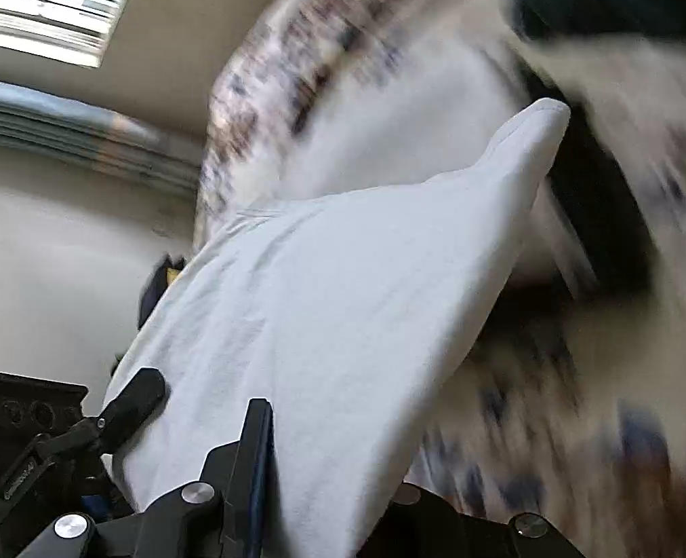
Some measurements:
Relative to the camera, is the point at column 644, row 294 nearer than the point at column 467, row 552?
No
Relative to the camera, is the point at column 32, row 364 nearer than the point at column 289, row 523?
No
Relative to the camera, is the point at column 163, row 17 nearer than the point at column 501, row 544?
No
What's the range from the camera to the point at column 369, row 474?
Approx. 80 mm
